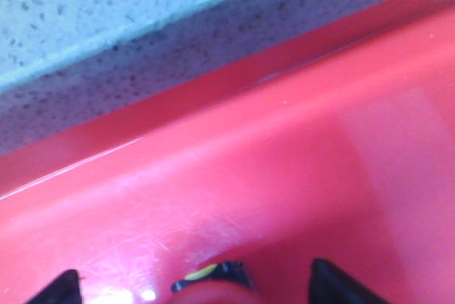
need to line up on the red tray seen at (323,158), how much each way right by 56mm; up by 19mm
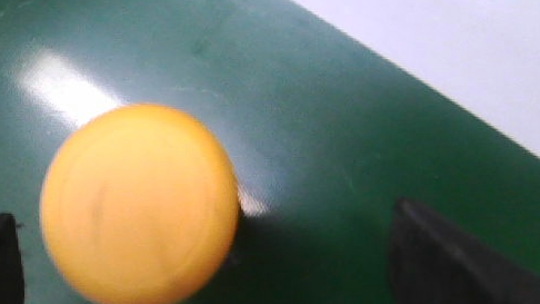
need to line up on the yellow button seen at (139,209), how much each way left by 14mm; up by 16mm
